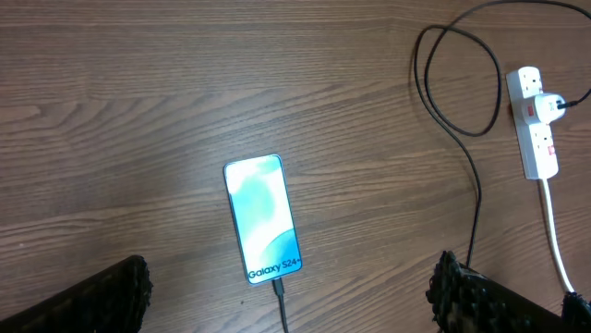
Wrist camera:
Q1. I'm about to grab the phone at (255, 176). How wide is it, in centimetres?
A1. 7.3cm

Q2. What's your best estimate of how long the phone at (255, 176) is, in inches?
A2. 6.2in

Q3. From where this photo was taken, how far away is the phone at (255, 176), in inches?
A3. 15.3in

